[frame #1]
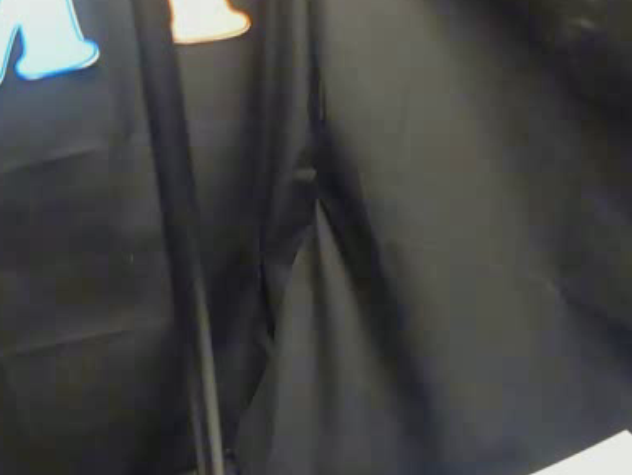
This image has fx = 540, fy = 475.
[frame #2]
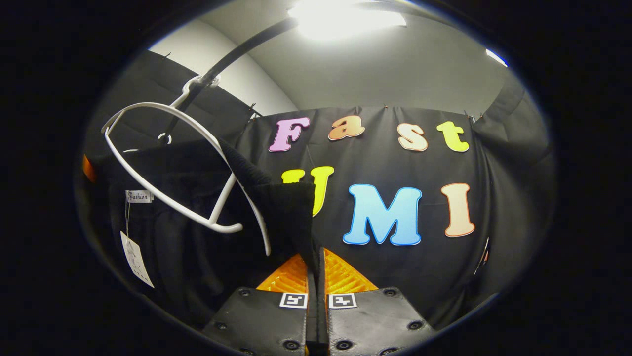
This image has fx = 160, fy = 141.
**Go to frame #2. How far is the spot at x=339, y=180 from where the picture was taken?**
79.2 centimetres.

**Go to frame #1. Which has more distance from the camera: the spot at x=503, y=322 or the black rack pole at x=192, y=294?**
The spot at x=503, y=322.

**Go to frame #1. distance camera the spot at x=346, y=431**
97.6 centimetres.

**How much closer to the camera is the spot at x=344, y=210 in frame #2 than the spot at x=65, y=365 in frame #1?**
18.7 centimetres.

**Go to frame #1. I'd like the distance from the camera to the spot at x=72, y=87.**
84.6 centimetres.

